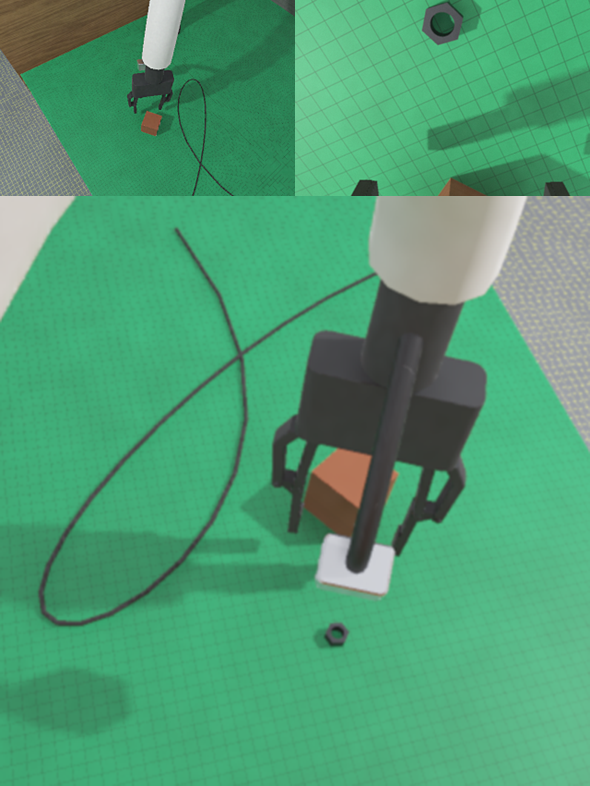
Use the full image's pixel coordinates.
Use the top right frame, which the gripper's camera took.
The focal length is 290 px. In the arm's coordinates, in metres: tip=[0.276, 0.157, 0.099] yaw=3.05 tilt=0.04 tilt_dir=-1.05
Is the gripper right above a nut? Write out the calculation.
Nut: pixel (435, 33)
Going straight down, the gripper lands at: (462, 156)
Offset right in the picture ≈ -0.013 m
Offset up in the picture ≈ 0.066 m
Picture right, in the arm's axes = (cos(yaw), sin(yaw)) = (cos(3.05), sin(3.05)) = (-0.996, 0.091)
Picture up, in the arm's axes = (-sin(yaw), cos(yaw)) = (-0.091, -0.996)
Move = offset right * picture right + offset up * picture up = -0.013 * (-0.996, 0.091) + 0.066 * (-0.091, -0.996) = (0.007, -0.067) m
New position = tip + move = (0.276, 0.157) + (0.007, -0.067) = (0.283, 0.090) m
Length of the move = sqrt(0.007^2 + (-0.067)^2) = 0.067 m
Lined up (within 0.02 m)? 0.067 >= 0.02, so no
